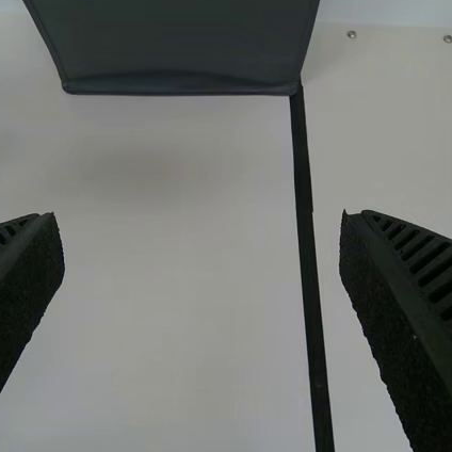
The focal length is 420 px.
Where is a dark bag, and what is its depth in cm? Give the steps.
Location: (134, 16)
Edges: (33, 18), (313, 18)
Apparent span = 313 − 33 = 280 px
True span ≈ 28.9 cm
Depth = focal length × true span / apparent span = 420 × 28.9 / 280 = 43.4 cm
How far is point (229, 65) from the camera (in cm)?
48.9
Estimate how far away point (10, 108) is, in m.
0.512
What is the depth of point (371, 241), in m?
0.097
